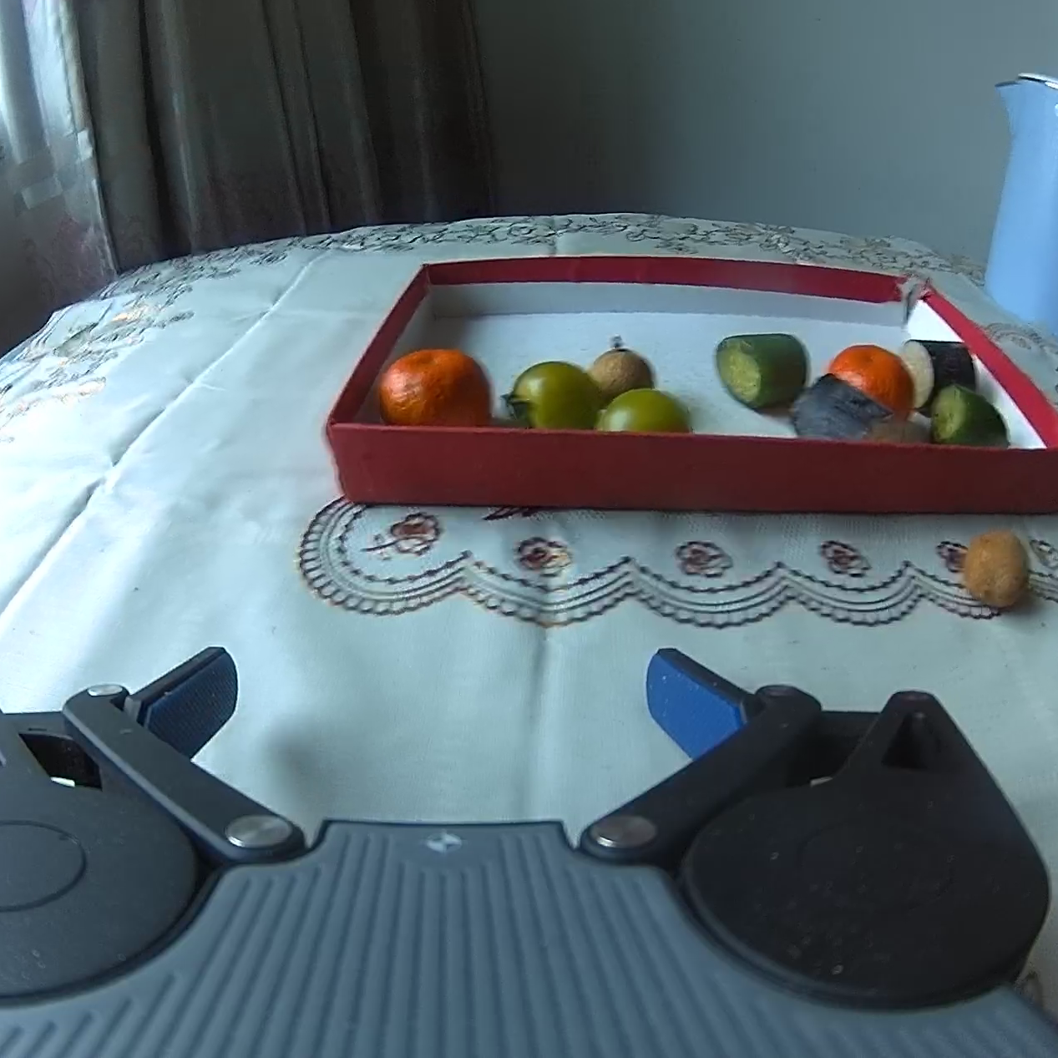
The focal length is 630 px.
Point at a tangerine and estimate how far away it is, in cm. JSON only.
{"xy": [429, 385], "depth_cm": 23.1}
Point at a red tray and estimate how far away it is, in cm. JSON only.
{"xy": [532, 309], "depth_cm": 35.0}
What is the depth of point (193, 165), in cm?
64.1
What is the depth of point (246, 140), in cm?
71.6
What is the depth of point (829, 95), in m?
0.747
